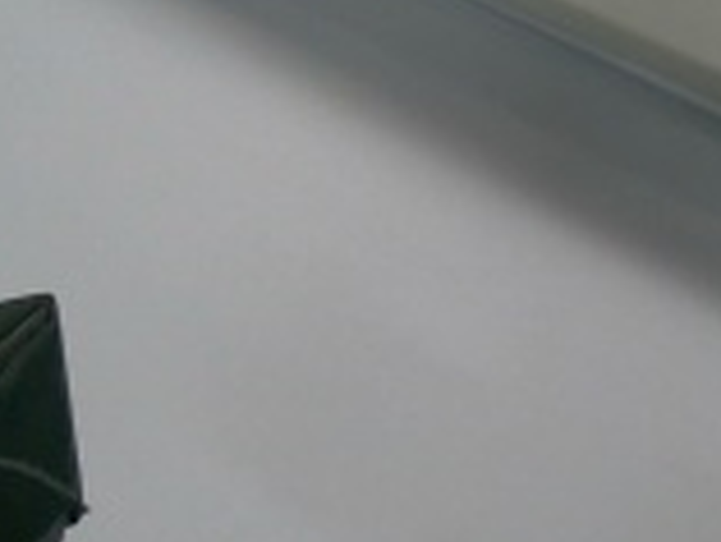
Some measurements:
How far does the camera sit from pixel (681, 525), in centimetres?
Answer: The camera is separated from pixel (681, 525) by 17.5 cm.
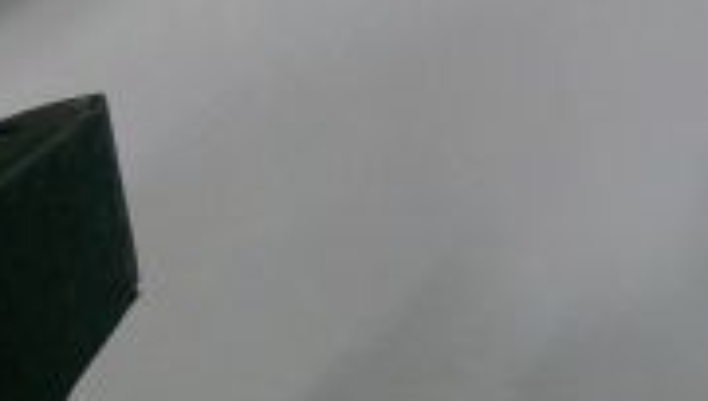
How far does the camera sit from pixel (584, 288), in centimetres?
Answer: The camera is separated from pixel (584, 288) by 13.1 cm.
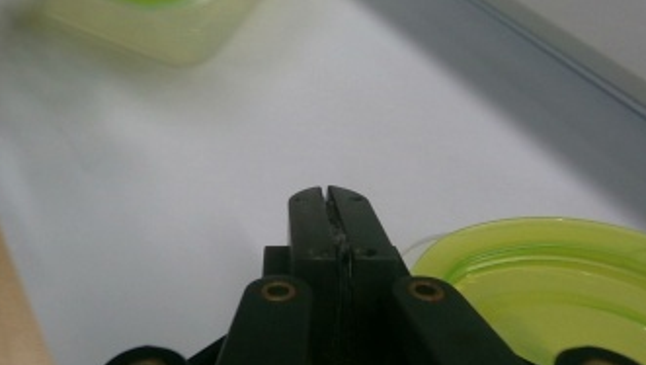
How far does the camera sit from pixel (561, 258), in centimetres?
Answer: The camera is separated from pixel (561, 258) by 15.1 cm.
